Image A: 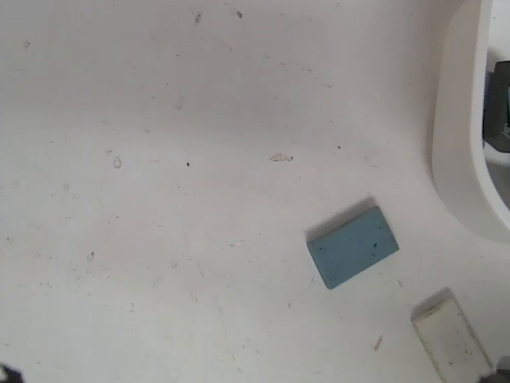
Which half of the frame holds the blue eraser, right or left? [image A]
right
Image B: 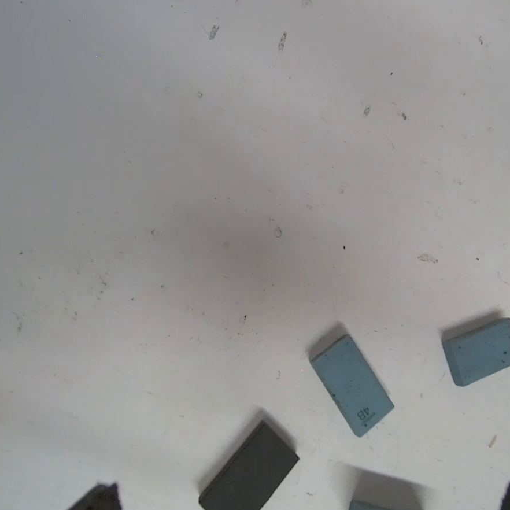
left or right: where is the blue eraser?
right
